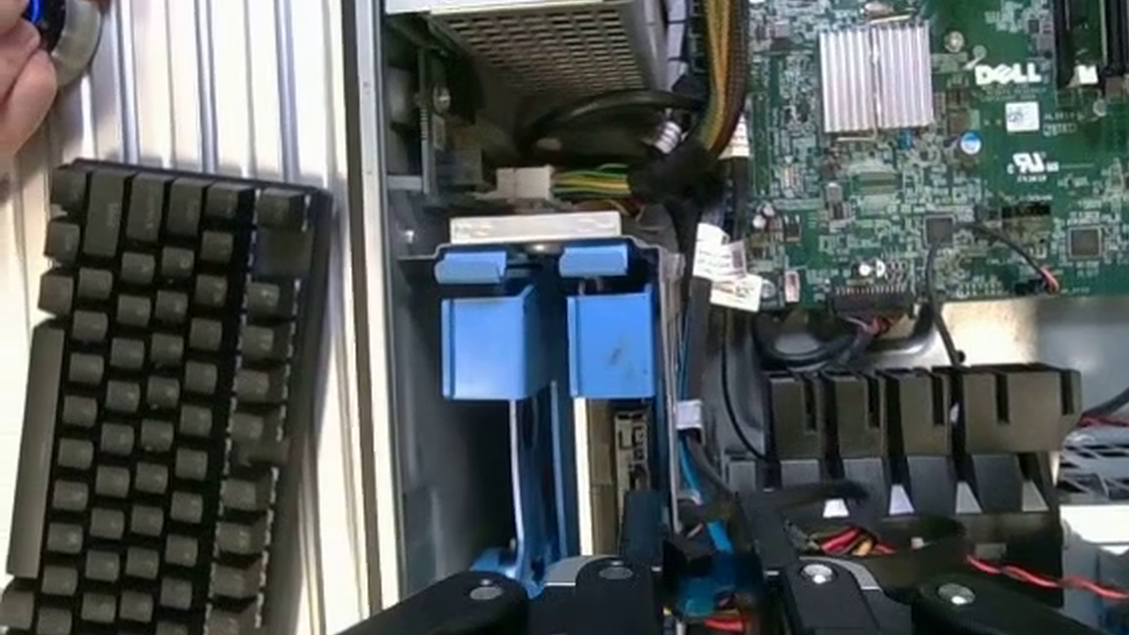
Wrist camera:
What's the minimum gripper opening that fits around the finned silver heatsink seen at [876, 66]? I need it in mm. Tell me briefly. Somewhere near 43 mm.
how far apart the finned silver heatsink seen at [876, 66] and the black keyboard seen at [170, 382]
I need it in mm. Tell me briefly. The distance is about 332 mm.
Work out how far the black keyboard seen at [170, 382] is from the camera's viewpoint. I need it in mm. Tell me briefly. That's 344 mm.
